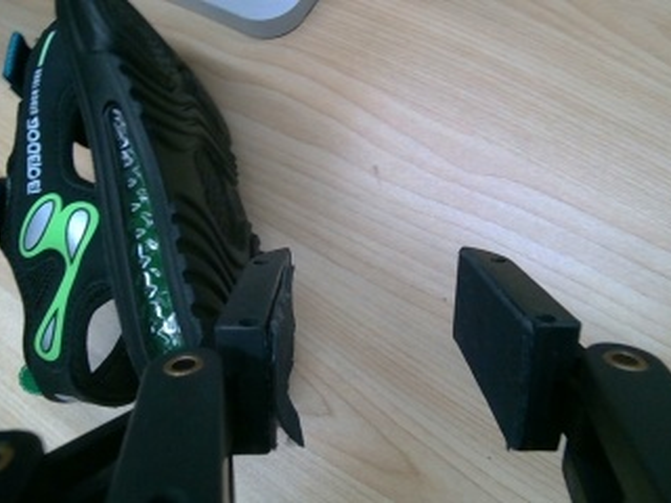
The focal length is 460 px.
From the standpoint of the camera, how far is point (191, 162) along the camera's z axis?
15.6 cm

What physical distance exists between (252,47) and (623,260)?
0.206 m

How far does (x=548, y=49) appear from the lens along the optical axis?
22.3cm

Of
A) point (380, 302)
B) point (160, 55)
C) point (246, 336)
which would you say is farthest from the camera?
point (380, 302)

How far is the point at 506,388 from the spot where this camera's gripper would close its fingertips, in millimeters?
43

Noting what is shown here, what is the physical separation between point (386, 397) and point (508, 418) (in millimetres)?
114

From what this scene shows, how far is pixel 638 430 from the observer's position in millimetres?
55

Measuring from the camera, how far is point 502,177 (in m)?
0.208

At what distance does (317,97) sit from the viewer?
229 mm

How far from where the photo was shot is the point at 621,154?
205mm

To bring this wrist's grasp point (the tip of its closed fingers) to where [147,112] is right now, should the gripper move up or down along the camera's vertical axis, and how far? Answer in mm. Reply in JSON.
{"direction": "up", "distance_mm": 50}

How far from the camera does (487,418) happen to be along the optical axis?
0.592 feet

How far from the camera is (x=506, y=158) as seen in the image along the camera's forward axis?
0.210 meters

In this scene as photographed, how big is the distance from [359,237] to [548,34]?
5.55 inches

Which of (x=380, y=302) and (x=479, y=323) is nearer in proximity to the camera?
(x=479, y=323)

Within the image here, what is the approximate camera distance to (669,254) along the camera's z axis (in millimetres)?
191

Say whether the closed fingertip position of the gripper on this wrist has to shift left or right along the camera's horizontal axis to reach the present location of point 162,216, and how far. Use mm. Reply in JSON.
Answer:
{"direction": "left", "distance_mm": 60}

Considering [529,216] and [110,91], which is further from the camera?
[529,216]

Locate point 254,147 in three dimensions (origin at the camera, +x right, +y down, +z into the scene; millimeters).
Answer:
(-40, -51, 224)

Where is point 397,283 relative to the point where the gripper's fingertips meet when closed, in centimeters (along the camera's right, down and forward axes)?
(1.8, 0.8, 8.6)

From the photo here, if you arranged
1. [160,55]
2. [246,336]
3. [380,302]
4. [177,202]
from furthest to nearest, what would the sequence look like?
[380,302], [160,55], [177,202], [246,336]

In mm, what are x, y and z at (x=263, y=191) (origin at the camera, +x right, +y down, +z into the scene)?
(-34, -28, 217)

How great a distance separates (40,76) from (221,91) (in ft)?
0.307

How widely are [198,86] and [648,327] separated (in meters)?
0.212

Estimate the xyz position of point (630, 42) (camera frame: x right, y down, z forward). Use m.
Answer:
(0.144, -0.102, 0.220)

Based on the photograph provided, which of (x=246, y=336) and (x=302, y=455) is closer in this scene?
(x=246, y=336)

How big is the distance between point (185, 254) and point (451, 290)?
114 mm
